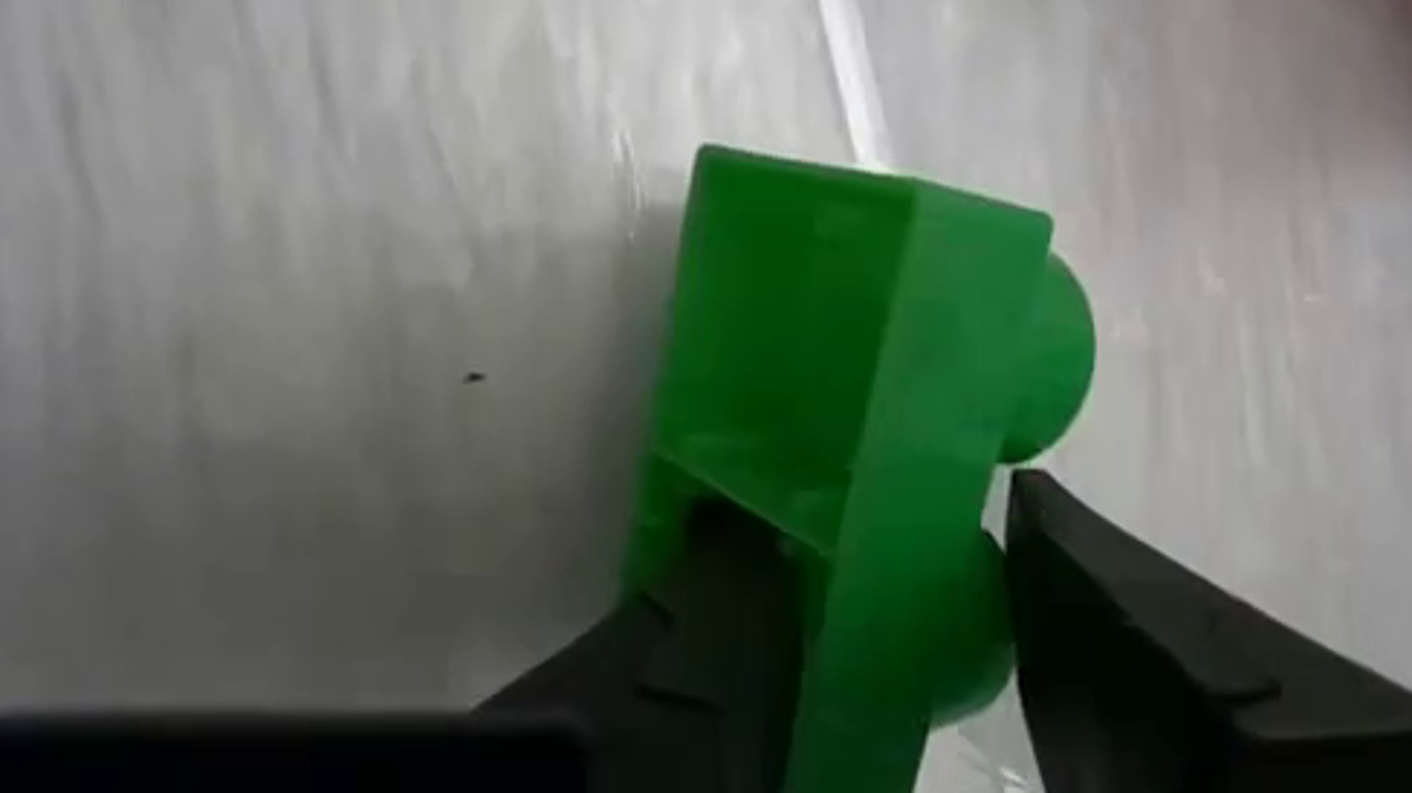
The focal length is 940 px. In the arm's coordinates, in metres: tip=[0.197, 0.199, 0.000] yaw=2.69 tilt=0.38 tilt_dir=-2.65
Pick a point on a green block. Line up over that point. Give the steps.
Green block: pixel (849, 464)
Spot straight below the gripper: (909, 520)
Offset right in the image ≈ -0.015 m
Offset up in the image ≈ 0.012 m
Image right, in the arm's axes = (cos(yaw), sin(yaw)) = (cos(2.69), sin(2.69)) = (-0.900, 0.436)
Image up, in the arm's axes = (-sin(yaw), cos(yaw)) = (-0.436, -0.900)
Move = offset right × image right + offset up × image up = -0.015 × (-0.900, 0.436) + 0.012 × (-0.436, -0.900) = (0.008, -0.017) m
Target = tip + move = (0.197, 0.199) + (0.008, -0.017) = (0.205, 0.182) m
Distance to move = √(0.008² + (-0.017)²) = 0.019 m
Already lined up (within 0.02 m)? 0.019 < 0.02, so yes
